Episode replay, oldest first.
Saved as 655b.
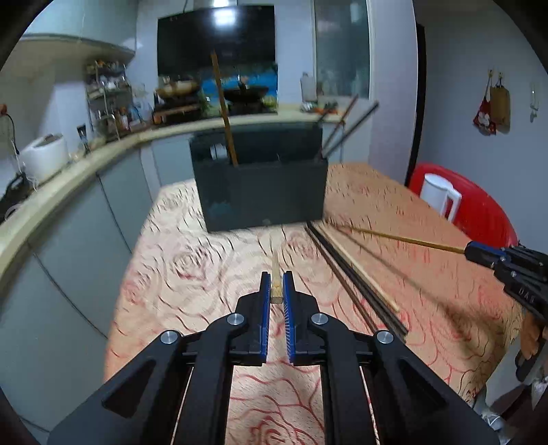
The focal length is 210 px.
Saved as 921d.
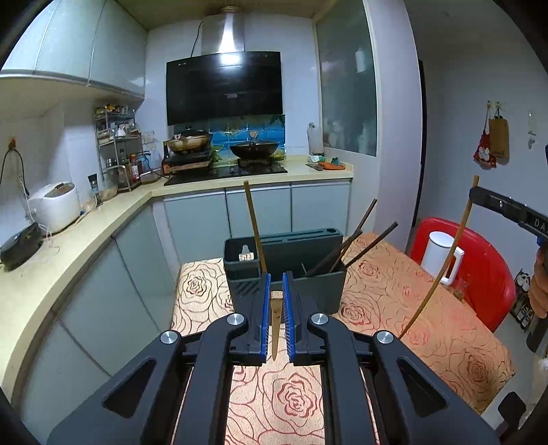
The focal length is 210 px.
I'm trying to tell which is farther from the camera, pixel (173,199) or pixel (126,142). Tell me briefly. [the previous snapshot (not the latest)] The more distant is pixel (126,142).
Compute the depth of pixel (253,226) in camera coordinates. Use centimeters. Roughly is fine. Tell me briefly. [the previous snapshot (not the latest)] The camera is 36 centimeters from pixel (253,226).
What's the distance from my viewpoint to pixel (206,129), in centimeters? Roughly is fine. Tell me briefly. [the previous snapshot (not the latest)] 100 centimeters.
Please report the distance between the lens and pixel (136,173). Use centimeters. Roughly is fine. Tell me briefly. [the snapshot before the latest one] I'd estimate 94 centimeters.
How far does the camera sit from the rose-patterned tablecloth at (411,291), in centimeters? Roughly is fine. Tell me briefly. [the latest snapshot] 42 centimeters, roughly.
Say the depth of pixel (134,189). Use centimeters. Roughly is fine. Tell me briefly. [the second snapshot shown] I'd say 114 centimeters.
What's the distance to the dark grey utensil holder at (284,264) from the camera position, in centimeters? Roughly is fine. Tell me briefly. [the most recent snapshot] Looks like 37 centimeters.
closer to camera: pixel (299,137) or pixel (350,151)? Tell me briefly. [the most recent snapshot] Closer: pixel (350,151)
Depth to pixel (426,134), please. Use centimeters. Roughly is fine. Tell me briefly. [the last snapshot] Looks like 170 centimeters.
